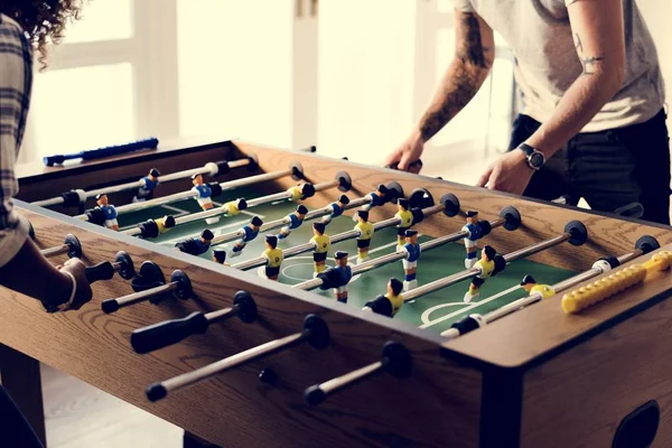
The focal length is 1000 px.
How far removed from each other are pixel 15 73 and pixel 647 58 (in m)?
1.78

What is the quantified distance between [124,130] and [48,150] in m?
0.36

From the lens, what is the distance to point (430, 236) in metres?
2.25

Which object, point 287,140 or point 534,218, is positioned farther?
point 287,140

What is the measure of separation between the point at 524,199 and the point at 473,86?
78cm

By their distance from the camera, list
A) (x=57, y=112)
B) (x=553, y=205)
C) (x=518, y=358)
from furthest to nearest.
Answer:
(x=57, y=112) → (x=553, y=205) → (x=518, y=358)

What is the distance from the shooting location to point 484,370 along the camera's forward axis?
132 centimetres

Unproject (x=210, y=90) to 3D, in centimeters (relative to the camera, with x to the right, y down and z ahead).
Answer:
(-58, -61, 457)

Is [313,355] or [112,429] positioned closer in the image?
[313,355]

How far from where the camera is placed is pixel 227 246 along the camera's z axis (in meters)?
2.18

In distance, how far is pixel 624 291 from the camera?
1.57 meters

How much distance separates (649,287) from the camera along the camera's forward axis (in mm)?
1593

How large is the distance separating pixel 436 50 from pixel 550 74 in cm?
326

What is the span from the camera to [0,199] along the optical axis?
4.92 ft

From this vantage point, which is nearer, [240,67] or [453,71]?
[453,71]

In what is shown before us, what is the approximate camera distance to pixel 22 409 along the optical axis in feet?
8.00

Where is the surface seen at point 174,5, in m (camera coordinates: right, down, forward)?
(-0.67, -0.91, 4.13)

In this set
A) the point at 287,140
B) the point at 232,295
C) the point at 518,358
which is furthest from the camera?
the point at 287,140

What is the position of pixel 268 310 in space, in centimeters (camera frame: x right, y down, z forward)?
(-11, 14, 157)

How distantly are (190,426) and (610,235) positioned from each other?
895 millimetres

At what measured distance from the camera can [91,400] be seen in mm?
3191

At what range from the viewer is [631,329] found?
152 centimetres

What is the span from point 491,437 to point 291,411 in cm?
37
